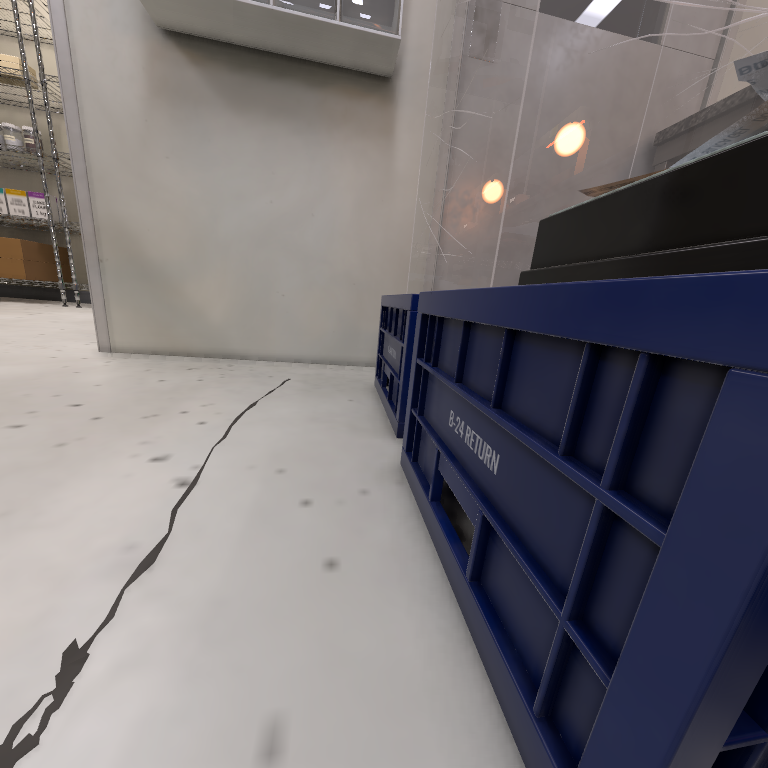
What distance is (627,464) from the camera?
0.402 feet

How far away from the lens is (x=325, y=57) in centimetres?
84.0

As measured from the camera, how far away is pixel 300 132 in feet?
2.949

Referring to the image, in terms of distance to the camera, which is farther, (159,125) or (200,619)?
(159,125)

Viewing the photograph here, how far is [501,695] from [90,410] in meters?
0.699

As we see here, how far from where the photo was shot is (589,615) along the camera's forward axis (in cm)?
13.9

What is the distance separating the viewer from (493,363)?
229mm

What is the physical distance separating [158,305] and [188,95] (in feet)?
1.891

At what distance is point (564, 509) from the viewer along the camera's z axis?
0.156m

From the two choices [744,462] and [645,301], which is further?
[645,301]

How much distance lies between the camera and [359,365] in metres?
1.107

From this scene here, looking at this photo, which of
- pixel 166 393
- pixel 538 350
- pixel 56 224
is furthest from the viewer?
pixel 56 224

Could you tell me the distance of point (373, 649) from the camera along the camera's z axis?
0.211 m

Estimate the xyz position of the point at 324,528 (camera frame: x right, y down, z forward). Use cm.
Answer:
(-6.1, 14.8, 31.7)

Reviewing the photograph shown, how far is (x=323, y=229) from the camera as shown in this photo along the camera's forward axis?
974 millimetres

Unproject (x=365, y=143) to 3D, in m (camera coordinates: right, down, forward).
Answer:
(-0.055, -0.721, 0.930)

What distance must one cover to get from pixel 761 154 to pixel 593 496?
0.634 ft

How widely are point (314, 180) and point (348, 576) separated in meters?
1.042

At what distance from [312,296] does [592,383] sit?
983 millimetres

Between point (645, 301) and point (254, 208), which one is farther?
point (254, 208)

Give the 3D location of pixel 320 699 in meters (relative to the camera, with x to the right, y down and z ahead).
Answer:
(-0.037, 0.185, 0.182)

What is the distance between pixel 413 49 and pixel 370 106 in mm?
191

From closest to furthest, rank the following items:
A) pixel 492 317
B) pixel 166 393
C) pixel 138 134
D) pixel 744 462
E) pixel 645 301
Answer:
pixel 744 462
pixel 645 301
pixel 492 317
pixel 166 393
pixel 138 134
